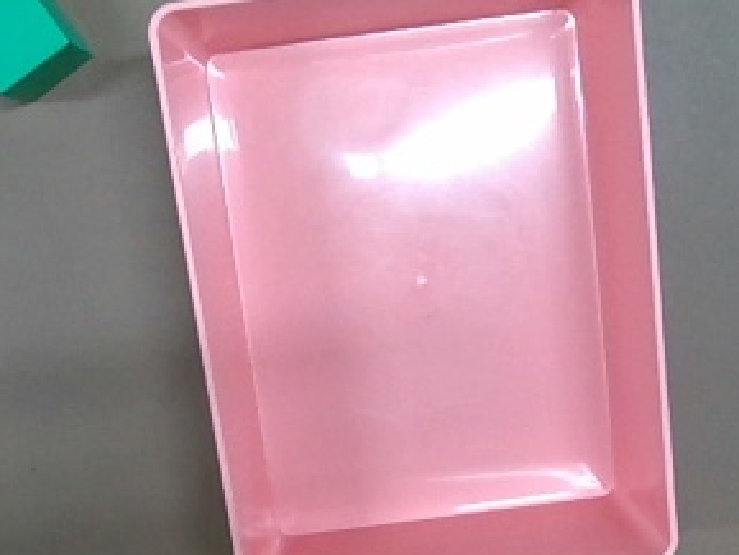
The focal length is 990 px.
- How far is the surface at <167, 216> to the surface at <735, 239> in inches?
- Looks like 13.5 in.
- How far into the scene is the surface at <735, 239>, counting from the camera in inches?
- 23.8 in, roughly.
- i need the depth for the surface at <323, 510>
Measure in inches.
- About 24.5 in.
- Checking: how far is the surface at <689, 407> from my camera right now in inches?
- Somewhere near 24.2 in.
